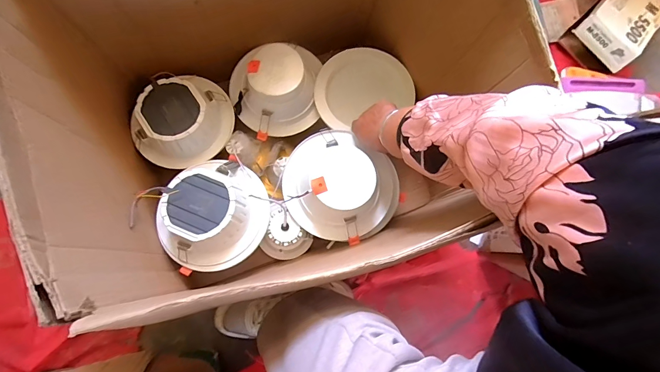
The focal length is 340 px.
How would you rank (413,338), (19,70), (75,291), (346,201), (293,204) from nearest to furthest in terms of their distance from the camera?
(75,291) → (19,70) → (346,201) → (293,204) → (413,338)

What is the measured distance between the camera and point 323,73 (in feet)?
2.11

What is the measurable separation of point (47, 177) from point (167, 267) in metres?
0.23

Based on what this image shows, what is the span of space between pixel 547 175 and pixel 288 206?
0.41 metres

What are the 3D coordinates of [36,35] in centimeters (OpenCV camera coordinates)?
(-34.5, -17.6, 39.8)

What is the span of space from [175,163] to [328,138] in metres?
0.28

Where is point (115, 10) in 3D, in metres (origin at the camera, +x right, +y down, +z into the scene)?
(-0.321, -0.263, 0.508)

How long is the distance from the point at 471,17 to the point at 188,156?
0.49m

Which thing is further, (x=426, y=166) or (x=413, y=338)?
(x=413, y=338)

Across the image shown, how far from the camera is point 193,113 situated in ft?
1.84

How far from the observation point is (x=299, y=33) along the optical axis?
0.71 meters

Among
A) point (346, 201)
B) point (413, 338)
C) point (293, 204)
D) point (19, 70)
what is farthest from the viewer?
point (413, 338)

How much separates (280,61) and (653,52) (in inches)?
36.15

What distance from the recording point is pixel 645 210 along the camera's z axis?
144mm

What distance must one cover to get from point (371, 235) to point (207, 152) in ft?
1.06

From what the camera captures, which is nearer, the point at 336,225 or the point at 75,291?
the point at 75,291

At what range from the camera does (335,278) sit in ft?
0.93

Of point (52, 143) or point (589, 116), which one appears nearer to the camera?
point (589, 116)

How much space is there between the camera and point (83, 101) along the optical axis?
46.9cm

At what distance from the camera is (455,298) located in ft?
2.15

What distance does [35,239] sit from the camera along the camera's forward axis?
28.3 centimetres

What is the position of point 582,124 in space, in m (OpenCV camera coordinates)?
(0.156, -0.038, 0.210)

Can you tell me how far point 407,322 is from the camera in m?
0.65
